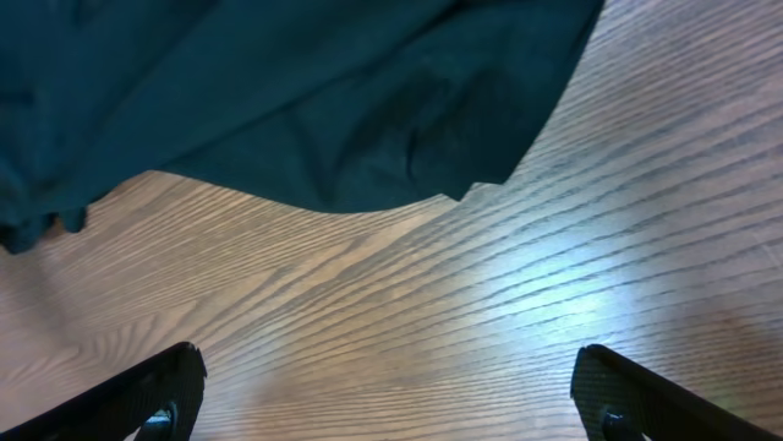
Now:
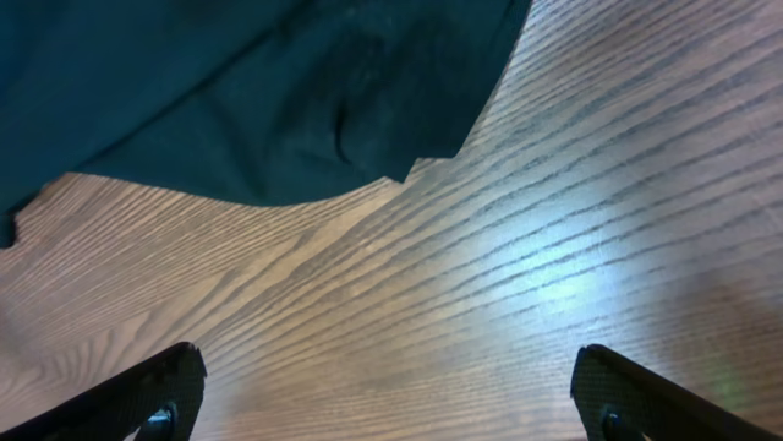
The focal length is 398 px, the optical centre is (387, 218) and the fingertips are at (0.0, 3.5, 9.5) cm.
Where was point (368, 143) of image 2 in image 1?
[435, 166]
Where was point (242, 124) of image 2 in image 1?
[317, 141]
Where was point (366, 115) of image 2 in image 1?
[434, 143]
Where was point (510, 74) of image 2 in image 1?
[555, 118]
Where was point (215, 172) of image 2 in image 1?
[287, 179]
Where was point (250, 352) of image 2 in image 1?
[287, 344]
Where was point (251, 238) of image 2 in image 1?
[306, 239]
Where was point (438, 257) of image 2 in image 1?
[476, 268]
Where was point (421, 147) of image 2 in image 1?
[480, 173]
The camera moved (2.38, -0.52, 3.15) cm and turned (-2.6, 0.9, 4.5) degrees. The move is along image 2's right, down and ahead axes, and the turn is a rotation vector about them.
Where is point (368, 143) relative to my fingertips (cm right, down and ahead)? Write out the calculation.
In image 1: (435, 166)
Lens distortion: small
With the camera's turn undone = (435, 166) rotated by (2.6, -0.9, -4.5) degrees = (424, 144)
Shift in x = 424 - 368 = 56 px
Pixels from centre = 424 - 387 = 37 px
Depth = (focal length × move right - pixels from centre × move ahead) / shift = (398 × 2.38 - 37 × 3.15) / 56 = (947.24 - 116.55) / 56 = 830.69 / 56 = 14.8 cm
Right of the camera = (x - centre x) × depth / focal length = (368 - 387) × 14.8 / 398 = -0.7 cm
Down from the camera = (y - centre y) × depth / focal length = (143 - 218) × 14.8 / 398 = -2.8 cm
Offset = (right, down, depth) - fingertips = (-0.7, -2.8, 14.8) - (0.0, 3.5, 9.5) = (-0.7, -6.3, 5.3) cm
Between the fingers? no
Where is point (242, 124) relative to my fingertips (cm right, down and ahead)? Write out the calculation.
In image 1: (317, 141)
Lens distortion: small
With the camera's turn undone = (317, 141) rotated by (2.6, -0.9, -4.5) degrees = (303, 128)
Shift in x = 303 - 242 = 61 px
Pixels from centre = 303 - 387 = -84 px
Depth = (focal length × move right - pixels from centre × move ahead) / shift = (398 × 2.38 - (-84) × 3.15) / 61 = (947.24 - (-264.6)) / 61 = 1211.84 / 61 = 19.9 cm
Right of the camera = (x - centre x) × depth / focal length = (242 - 387) × 19.9 / 398 = -7.2 cm
Down from the camera = (y - centre y) × depth / focal length = (124 - 218) × 19.9 / 398 = -4.7 cm
Offset = (right, down, depth) - fingertips = (-7.2, -4.7, 19.9) - (0.0, 3.5, 9.5) = (-7.2, -8.2, 10.4) cm
Between the fingers? no
